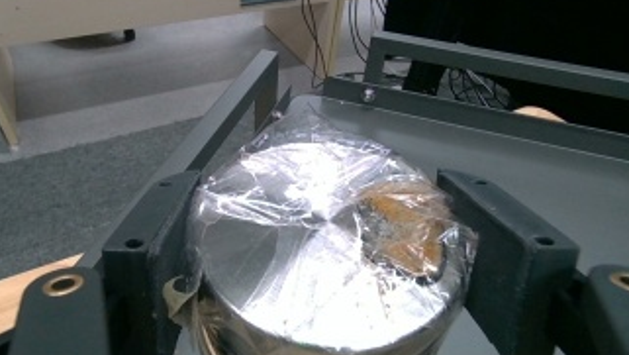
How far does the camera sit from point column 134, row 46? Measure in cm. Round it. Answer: 198 centimetres.
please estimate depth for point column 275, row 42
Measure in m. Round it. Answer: 2.18 metres.
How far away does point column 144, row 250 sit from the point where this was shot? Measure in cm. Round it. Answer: 7 centimetres.
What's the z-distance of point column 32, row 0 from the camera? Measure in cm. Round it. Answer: 115 centimetres.
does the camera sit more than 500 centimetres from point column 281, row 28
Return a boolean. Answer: False
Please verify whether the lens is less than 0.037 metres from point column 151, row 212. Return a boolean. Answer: False
